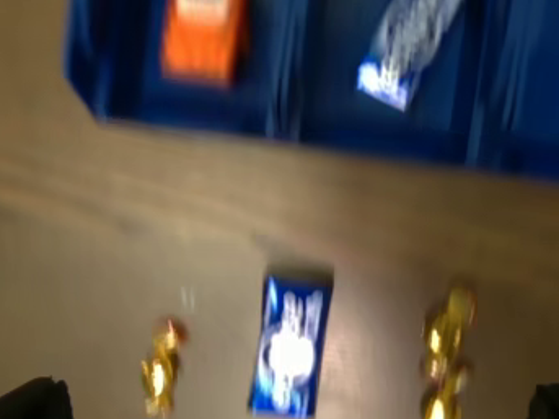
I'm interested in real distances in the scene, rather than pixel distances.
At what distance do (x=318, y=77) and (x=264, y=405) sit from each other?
0.183 metres

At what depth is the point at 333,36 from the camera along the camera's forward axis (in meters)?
0.302

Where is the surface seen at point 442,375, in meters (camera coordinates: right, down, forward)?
(0.095, 0.097, 0.304)

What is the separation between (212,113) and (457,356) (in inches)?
7.71

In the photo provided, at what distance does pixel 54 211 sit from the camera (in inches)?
12.87

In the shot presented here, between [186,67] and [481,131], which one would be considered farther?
[186,67]

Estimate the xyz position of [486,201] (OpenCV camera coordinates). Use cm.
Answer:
(11.9, -0.5, 30.1)

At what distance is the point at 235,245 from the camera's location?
31.6cm

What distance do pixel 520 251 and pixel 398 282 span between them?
72 millimetres

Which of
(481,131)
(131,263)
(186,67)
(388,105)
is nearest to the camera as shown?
(481,131)

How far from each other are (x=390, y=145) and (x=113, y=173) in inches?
6.43

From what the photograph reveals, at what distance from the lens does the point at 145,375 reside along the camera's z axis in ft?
1.060

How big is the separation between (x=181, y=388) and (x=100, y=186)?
13.0 centimetres

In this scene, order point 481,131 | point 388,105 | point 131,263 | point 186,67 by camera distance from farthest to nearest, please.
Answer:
point 131,263 → point 388,105 → point 186,67 → point 481,131

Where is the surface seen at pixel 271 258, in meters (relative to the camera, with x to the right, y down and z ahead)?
(-0.004, 0.029, 0.314)

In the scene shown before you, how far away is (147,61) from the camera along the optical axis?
30.0cm

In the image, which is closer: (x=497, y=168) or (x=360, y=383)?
(x=497, y=168)

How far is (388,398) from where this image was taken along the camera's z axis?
0.308m

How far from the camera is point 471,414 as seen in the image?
11.96 inches

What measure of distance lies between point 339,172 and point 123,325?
159 mm

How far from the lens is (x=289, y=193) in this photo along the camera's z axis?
0.312 meters

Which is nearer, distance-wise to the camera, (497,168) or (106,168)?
(497,168)

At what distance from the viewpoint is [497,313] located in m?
0.301
